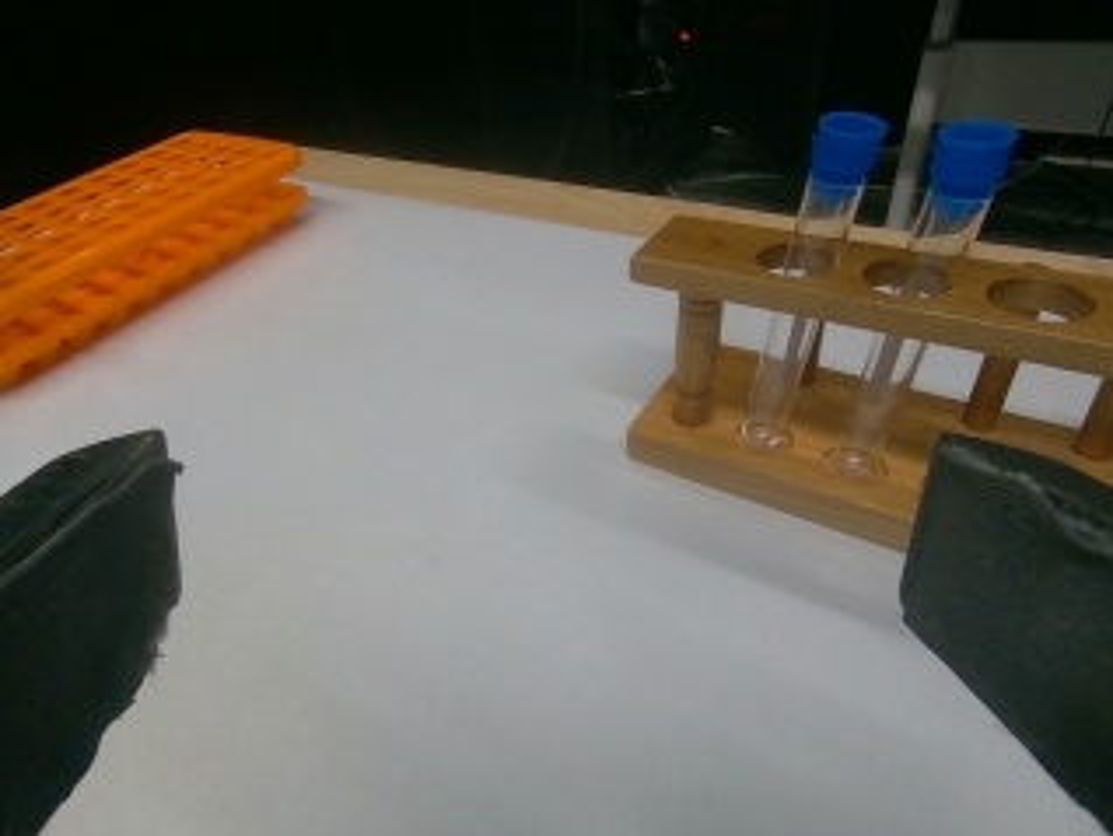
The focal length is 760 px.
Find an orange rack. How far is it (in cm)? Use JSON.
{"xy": [92, 250], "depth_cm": 40.6}
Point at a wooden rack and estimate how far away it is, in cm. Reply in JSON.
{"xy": [1104, 327], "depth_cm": 17.8}
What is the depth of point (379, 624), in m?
0.246
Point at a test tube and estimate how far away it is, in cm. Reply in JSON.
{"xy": [852, 131], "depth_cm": 19.3}
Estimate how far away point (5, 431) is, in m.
0.363
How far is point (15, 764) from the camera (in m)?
0.061
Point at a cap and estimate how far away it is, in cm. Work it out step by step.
Pixel: (974, 141)
Endpoints: (974, 120), (974, 197)
Size in pixels = 197 − 120 = 77 px
True size ≈ 1.9 cm
Distance = focal length × true size ÷ size in pixels = 760 × 1.9 ÷ 77 = 18.8 cm
